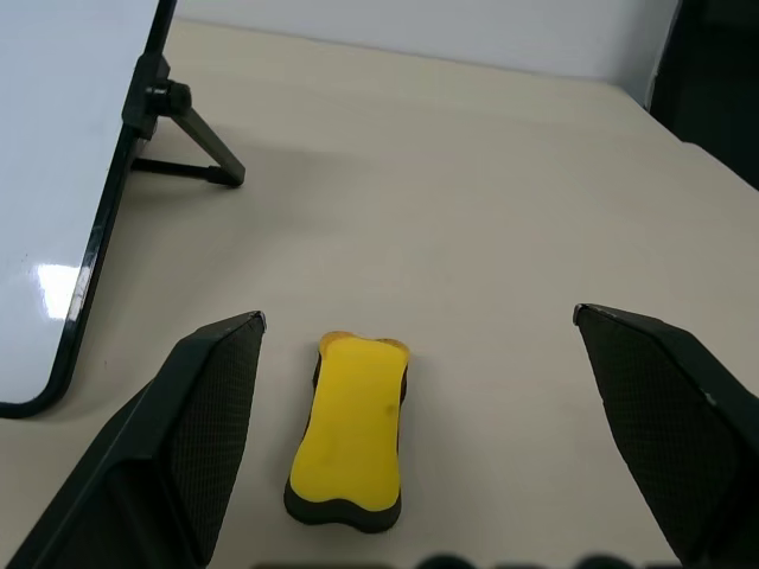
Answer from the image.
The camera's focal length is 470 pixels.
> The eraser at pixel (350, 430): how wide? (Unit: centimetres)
approximately 3.1 centimetres
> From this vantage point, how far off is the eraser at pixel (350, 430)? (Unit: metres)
approximately 0.153 metres
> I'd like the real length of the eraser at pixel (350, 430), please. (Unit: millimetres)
approximately 64 millimetres
